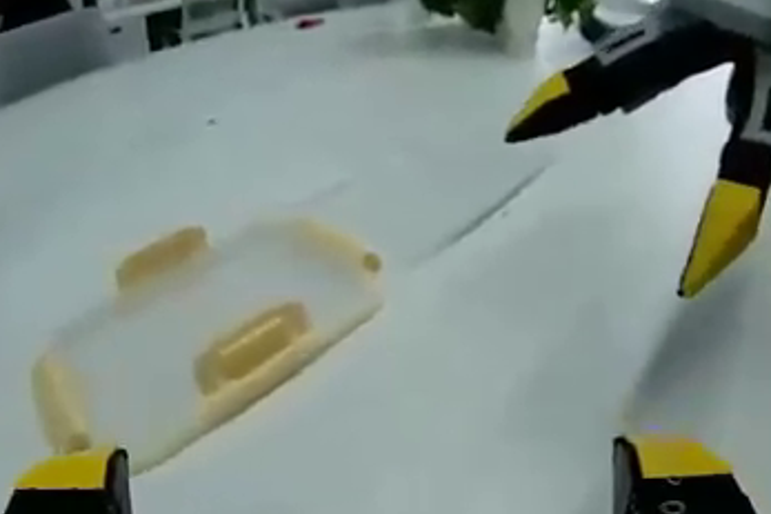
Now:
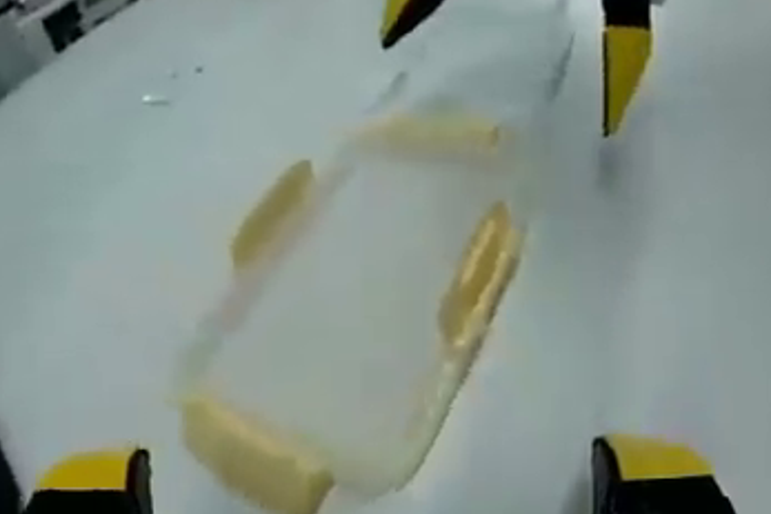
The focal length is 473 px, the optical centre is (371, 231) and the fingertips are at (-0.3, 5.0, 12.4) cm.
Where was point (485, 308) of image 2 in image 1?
[250, 382]
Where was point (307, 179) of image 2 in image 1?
[199, 244]
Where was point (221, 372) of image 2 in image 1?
[78, 356]
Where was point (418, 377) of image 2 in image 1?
[180, 410]
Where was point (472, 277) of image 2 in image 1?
[231, 354]
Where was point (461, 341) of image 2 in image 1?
[215, 397]
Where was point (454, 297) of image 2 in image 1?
[209, 362]
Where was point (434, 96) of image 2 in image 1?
[354, 209]
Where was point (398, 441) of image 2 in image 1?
[153, 444]
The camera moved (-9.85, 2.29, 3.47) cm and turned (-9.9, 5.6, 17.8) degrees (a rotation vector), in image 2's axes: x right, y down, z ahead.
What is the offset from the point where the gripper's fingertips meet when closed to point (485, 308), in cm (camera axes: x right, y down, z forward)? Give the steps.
Same point in image 1: (250, 382)
Lens distortion: small
Without the rotation = (250, 382) rotated by (9.9, -5.6, -17.8) degrees = (246, 335)
Parallax in x = 246 − 485 = -239 px
Pixels from centre = 246 − 371 = -125 px
Depth = (focal length × move right − pixels from centre × move ahead) / parallax = (473 × (-9.85) − (-125) × 3.47) / (-239) = (-4659.05 − (-433.75)) / (-239) = -4225.3 / (-239) = 17.7 cm
Right of the camera = (x − centre x) × depth / focal length = (485 − 371) × 17.7 / 473 = 4.3 cm
Down from the camera = (y − centre y) × depth / focal length = (308 − 231) × 17.7 / 473 = 2.9 cm
Offset = (right, down, depth) − fingertips = (4.3, 2.9, 17.7) − (-0.3, 5.0, 12.4) = (4.6, -2.1, 5.3) cm
Is that point where the fingertips would close? no
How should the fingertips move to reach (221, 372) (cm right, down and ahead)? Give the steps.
Same point in image 1: (78, 356)
Lens distortion: too large to triangulate
Depth by eye ≈ 18.7 cm
Right of the camera ≈ -6.4 cm
Down from the camera ≈ 6.0 cm
Offset = (right, down, depth) − fingertips = (-6.4, 6.0, 18.7) − (-0.3, 5.0, 12.4) = (-6.1, 1.0, 6.3) cm
Is that point where the fingertips would close? no
